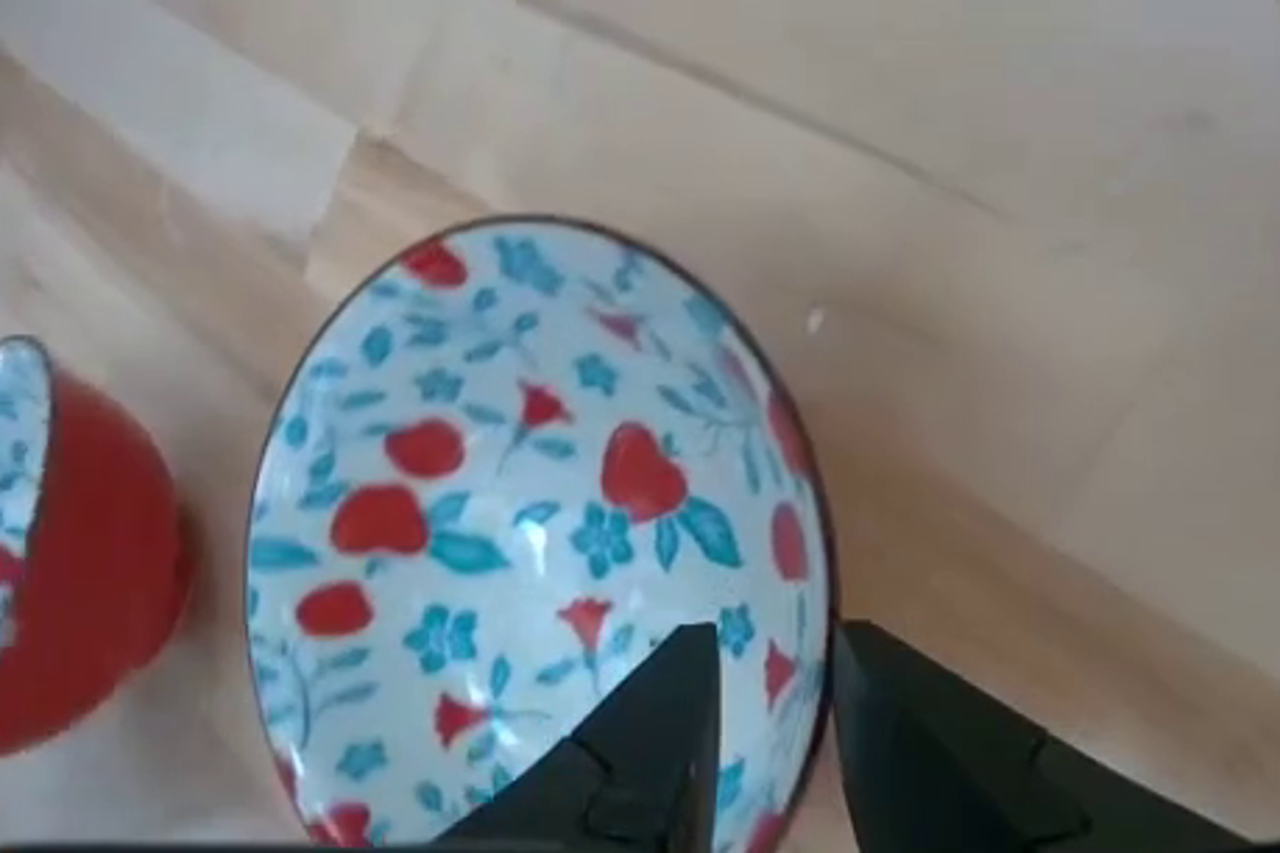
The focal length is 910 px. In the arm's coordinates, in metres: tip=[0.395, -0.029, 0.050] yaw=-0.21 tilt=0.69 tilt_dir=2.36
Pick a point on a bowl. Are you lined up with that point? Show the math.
Bowl: pixel (59, 542)
Spot straight below the gripper: (952, 619)
Gap right in the image ≈ -0.190 m
Gap up in the image ≈ 0.013 m
Image right, in the arm's axes = (cos(yaw), sin(yaw)) = (cos(-0.21), sin(-0.21)) = (0.978, -0.208)
Image up, in the arm's axes = (-sin(yaw), cos(yaw)) = (0.208, 0.978)
Move = gap right · image right + gap up · image up = -0.190 · (0.978, -0.208) + 0.013 · (0.208, 0.978) = (-0.183, 0.052) m
Goal = tip + move = (0.395, -0.029) + (-0.183, 0.052) = (0.212, 0.023) m
Length of the move = √((-0.183)² + 0.052²) = 0.190 m
Lined up (within 0.02 m)? 0.190 ≥ 0.02, so no
